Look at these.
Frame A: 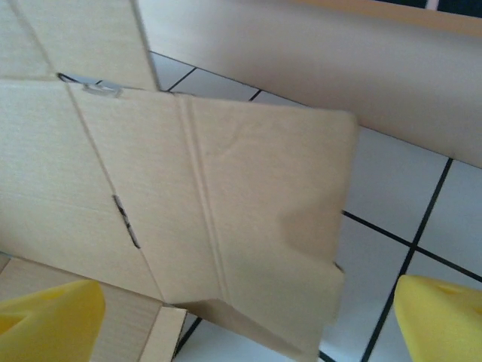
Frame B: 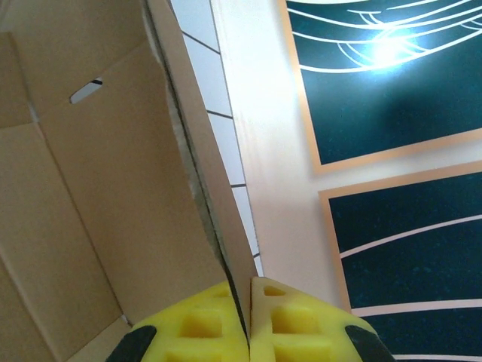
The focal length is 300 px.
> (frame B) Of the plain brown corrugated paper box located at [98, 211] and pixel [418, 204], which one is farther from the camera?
pixel [418, 204]
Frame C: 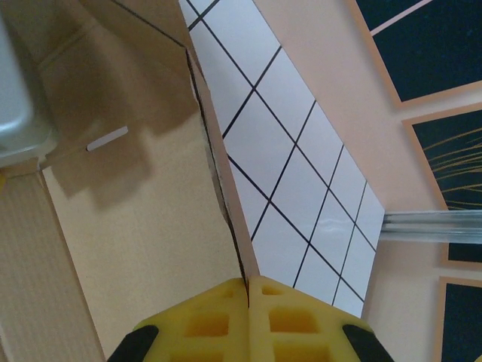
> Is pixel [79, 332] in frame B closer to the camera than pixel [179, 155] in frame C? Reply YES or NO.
NO
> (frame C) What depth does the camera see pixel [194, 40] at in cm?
31.4
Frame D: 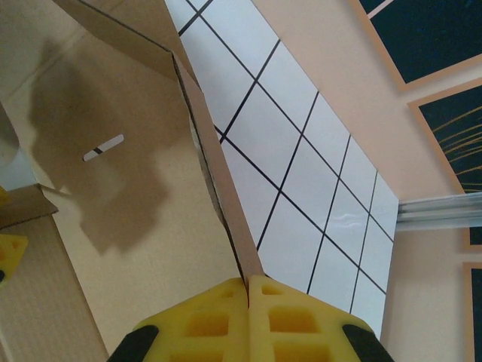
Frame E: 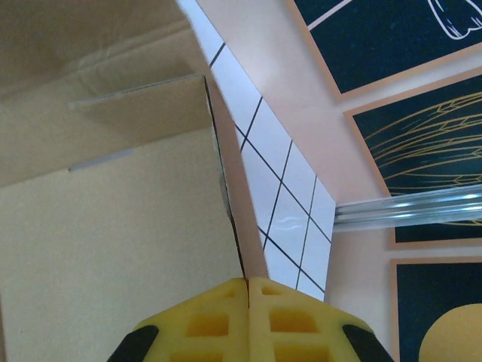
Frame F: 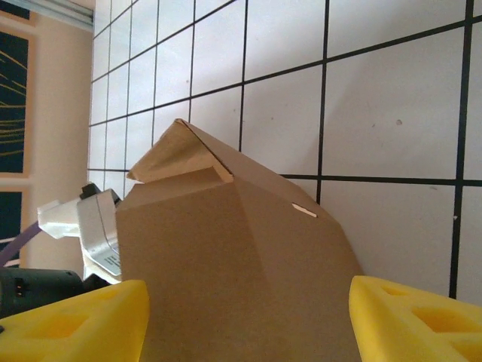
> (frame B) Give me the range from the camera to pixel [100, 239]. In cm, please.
21.2
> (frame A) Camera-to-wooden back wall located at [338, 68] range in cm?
26.1
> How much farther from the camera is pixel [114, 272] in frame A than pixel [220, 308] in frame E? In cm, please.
13.3
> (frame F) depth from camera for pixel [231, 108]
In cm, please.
33.9
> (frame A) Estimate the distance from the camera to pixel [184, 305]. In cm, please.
20.0
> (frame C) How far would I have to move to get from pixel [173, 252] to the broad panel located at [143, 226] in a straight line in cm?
2.5
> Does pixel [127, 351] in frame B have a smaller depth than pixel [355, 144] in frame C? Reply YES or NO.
YES
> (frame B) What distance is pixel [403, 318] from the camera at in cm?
33.7
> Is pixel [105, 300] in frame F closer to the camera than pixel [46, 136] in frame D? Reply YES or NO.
YES
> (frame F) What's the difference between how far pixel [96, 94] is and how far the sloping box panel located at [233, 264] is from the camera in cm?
54.6
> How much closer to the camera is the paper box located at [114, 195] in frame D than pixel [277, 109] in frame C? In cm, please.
22.7
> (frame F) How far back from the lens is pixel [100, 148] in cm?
63.5
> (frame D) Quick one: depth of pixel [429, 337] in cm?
45.4
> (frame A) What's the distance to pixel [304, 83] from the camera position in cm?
29.5
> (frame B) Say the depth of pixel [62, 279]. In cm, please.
19.6
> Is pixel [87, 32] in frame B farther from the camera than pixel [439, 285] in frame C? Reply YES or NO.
NO
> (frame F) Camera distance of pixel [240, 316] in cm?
10.3
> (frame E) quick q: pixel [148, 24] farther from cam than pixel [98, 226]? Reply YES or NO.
NO
